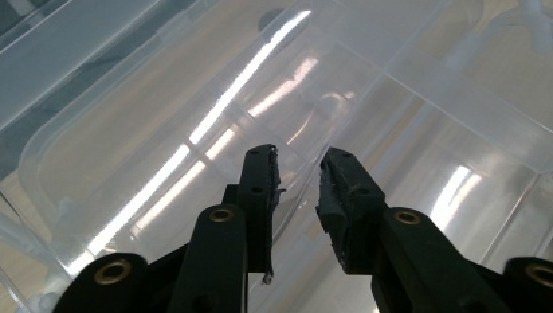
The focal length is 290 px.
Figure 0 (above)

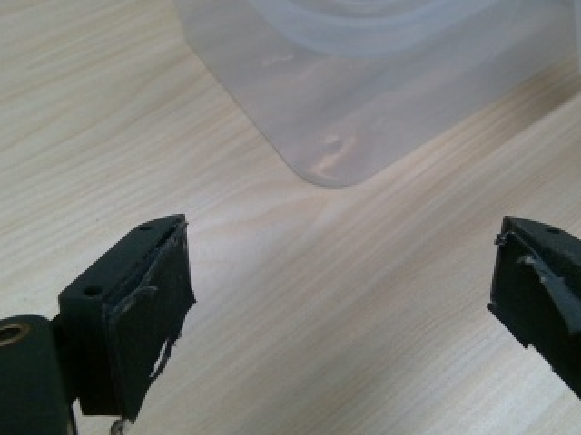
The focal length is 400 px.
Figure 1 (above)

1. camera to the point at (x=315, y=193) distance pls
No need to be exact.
That's 21 centimetres.
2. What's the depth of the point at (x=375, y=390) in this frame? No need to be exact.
Depth: 16 centimetres.
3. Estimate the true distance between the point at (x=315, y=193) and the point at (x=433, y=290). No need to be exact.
It comes to 8 centimetres.
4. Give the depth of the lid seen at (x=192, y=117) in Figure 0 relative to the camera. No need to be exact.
It's about 29 centimetres away.
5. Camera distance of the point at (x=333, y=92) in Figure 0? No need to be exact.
Maybe 30 centimetres.
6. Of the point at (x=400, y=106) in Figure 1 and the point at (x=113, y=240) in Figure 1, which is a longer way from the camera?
I'd go with the point at (x=400, y=106) in Figure 1.
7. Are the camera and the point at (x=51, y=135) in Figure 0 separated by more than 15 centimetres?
Yes.
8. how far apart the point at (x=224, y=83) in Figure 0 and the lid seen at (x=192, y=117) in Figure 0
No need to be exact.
Roughly 5 centimetres in a straight line.
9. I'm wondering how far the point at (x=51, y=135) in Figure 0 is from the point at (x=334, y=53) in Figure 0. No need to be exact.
approx 30 centimetres
